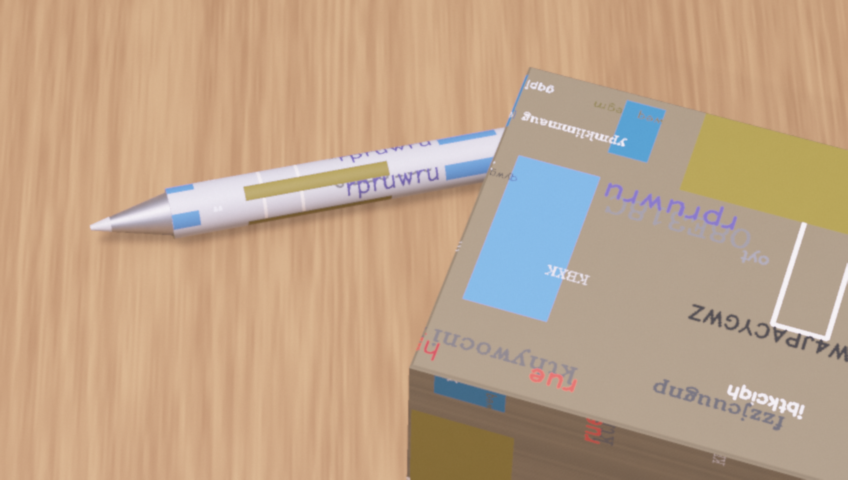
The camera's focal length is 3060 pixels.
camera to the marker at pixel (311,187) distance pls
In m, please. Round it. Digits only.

0.82

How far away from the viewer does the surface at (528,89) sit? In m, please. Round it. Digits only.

0.78

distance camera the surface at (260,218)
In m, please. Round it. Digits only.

0.82

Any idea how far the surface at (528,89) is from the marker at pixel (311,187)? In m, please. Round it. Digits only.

0.07

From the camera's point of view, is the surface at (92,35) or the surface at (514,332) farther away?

surface at (92,35)

